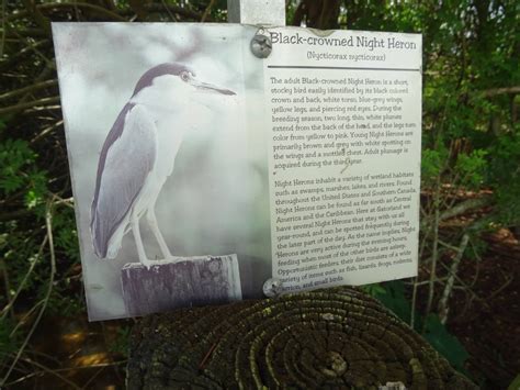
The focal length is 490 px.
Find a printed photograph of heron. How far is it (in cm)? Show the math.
Pixel: (165, 164)
Endpoints: (145, 25), (184, 304)
Size in the image = sqrt((184 - 145)**2 + (304 - 25)**2) = 282 px
Physical size ~ 21.5 cm
Distance from the camera = focal length * physical size / size in the image = 490 * 21.5 / 282 = 37.4 cm
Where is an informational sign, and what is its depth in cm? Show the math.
Pixel: (237, 158)
Endpoints: (69, 162), (418, 158)
Size in the image = sqrt((418 - 69)**2 + (162 - 158)**2) = 349 px
Physical size ~ 27.5 cm
Distance from the camera = focal length * physical size / size in the image = 490 * 27.5 / 349 = 38.6 cm
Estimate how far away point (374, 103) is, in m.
0.416
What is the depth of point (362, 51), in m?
0.405
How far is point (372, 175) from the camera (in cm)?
42.6
